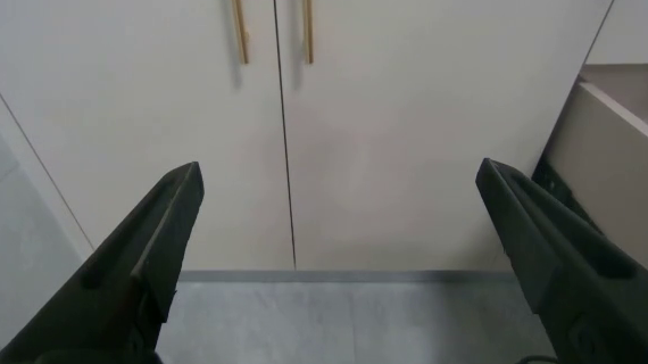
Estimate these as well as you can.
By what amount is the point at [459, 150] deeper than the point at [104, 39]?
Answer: Measured from the camera, the point at [459, 150] sits behind the point at [104, 39] by 13.4 cm.
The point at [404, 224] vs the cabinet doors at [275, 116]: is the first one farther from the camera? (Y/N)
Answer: Y
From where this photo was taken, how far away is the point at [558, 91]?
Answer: In camera coordinates, the point at [558, 91] has a depth of 53.7 cm.
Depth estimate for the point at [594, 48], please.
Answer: The depth of the point at [594, 48] is 49.9 cm.
